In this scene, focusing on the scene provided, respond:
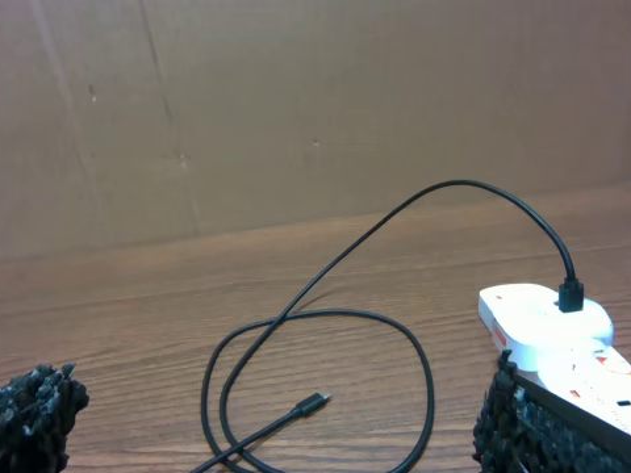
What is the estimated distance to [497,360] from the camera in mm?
348

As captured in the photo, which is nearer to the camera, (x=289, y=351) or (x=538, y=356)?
(x=538, y=356)

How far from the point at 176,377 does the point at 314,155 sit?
354 millimetres

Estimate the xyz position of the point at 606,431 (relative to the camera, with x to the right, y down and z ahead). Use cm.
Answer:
(4.4, 3.0, 6.9)

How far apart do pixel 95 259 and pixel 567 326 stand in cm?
58.7

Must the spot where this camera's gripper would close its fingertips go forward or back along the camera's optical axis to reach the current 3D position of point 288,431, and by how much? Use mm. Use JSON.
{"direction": "forward", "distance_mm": 213}

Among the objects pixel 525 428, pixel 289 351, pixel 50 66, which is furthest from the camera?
pixel 50 66

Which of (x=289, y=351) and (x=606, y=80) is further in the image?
(x=606, y=80)

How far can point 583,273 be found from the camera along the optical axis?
441mm

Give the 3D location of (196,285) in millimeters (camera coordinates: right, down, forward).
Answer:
(-145, 60, 507)

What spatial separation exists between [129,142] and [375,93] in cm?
34.7

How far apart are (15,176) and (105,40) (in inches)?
9.94

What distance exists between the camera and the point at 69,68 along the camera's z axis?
21.30 inches

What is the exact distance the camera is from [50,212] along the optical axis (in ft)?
2.049

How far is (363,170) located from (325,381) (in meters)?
0.343

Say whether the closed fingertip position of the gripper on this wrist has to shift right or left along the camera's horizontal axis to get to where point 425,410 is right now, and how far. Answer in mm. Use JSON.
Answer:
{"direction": "right", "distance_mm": 86}

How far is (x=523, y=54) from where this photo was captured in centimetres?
55.3

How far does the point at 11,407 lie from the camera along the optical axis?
0.070 m

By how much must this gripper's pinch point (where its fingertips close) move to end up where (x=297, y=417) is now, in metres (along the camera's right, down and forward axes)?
(-0.006, 0.101, 0.224)

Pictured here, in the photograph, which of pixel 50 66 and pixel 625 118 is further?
pixel 625 118

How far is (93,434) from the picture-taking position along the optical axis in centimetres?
32.1

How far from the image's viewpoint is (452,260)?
0.490 m

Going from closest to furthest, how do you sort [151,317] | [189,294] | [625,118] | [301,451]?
[301,451] < [151,317] < [189,294] < [625,118]

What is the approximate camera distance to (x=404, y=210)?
0.624 metres

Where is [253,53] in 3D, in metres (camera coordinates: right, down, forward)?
(-0.081, -0.236, 0.542)

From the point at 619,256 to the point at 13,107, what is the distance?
0.765 metres

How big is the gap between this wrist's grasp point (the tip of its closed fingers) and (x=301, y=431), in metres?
0.237
